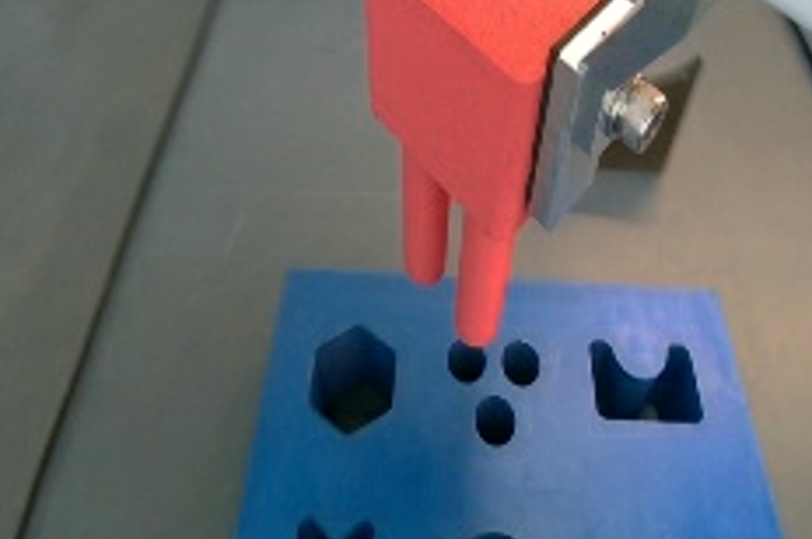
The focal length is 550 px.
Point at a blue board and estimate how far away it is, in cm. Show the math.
Pixel: (600, 460)
Edges: (253, 467), (761, 467)
Size in the image = 761 − 253 = 508 px
Actual size ≈ 22.6 cm
Depth = focal length × actual size / size in the image = 550 × 22.6 / 508 = 24.5 cm
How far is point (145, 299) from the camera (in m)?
0.337
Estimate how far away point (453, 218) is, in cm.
37.5
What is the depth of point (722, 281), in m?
0.355
